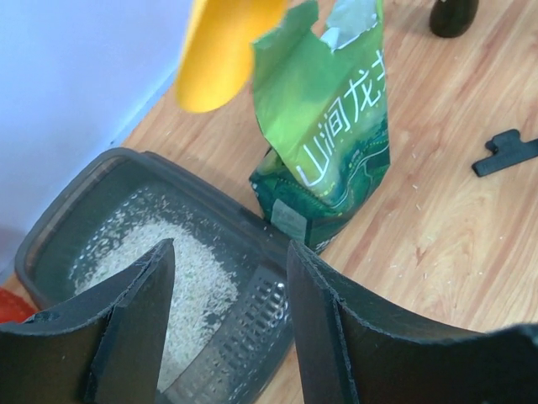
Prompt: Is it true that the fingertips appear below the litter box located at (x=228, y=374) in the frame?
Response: No.

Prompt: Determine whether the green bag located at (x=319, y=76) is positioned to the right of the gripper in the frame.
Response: Yes.

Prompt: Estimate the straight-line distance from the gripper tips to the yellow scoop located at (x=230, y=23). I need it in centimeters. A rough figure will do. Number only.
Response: 17

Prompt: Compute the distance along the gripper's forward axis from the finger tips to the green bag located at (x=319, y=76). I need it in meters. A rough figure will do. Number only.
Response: 0.22

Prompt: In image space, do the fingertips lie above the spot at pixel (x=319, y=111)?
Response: No.

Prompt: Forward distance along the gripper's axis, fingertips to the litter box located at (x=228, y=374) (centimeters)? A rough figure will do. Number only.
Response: 2

